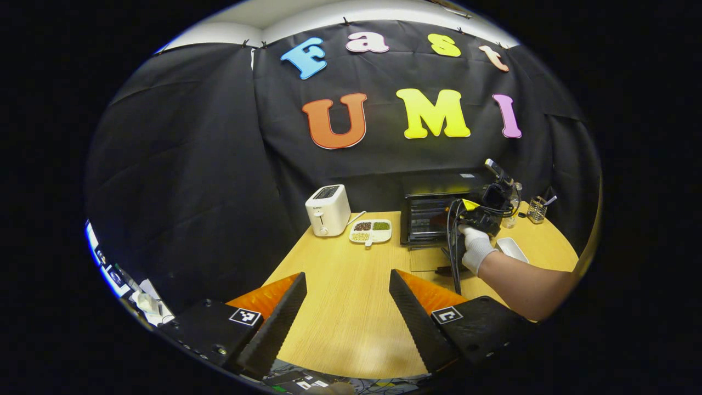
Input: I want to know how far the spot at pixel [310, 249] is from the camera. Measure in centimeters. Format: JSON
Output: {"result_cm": 57.7}
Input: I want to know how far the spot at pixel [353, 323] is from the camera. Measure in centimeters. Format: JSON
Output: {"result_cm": 28.7}
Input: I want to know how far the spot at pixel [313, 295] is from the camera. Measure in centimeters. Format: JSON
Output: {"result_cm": 38.0}
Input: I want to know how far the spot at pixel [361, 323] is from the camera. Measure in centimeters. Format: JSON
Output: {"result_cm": 28.4}
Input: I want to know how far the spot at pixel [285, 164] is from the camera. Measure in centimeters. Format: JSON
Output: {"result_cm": 81.9}
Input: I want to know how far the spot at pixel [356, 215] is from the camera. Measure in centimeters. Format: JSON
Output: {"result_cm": 78.5}
